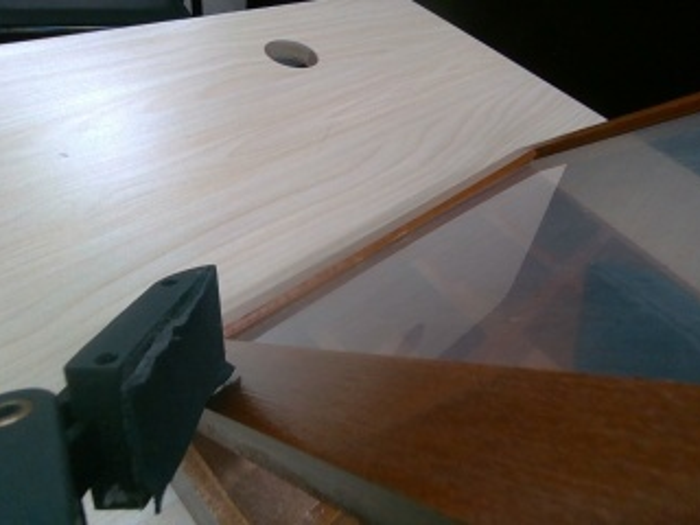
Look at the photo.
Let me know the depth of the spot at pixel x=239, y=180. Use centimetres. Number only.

30.9

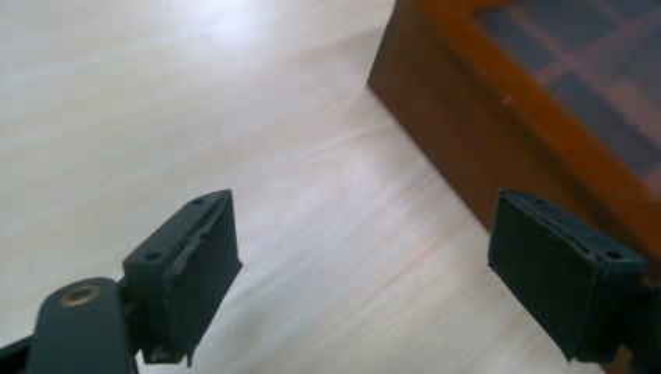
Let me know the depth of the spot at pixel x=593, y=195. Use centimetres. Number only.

12.5

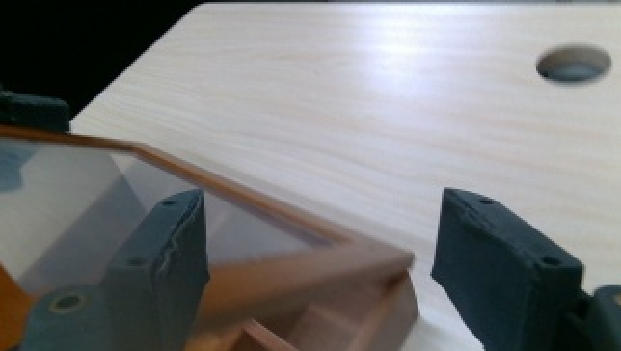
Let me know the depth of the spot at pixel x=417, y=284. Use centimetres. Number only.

26.7

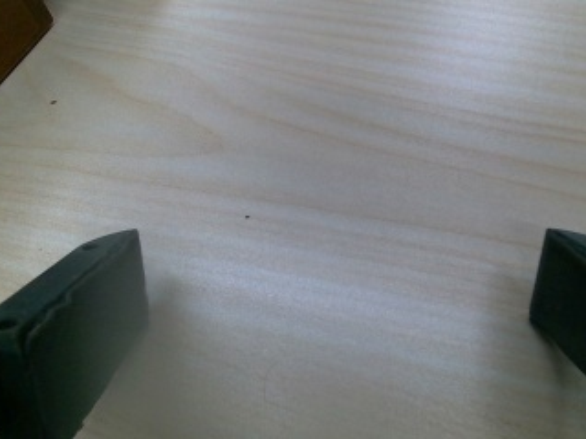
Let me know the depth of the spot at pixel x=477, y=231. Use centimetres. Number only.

10.5

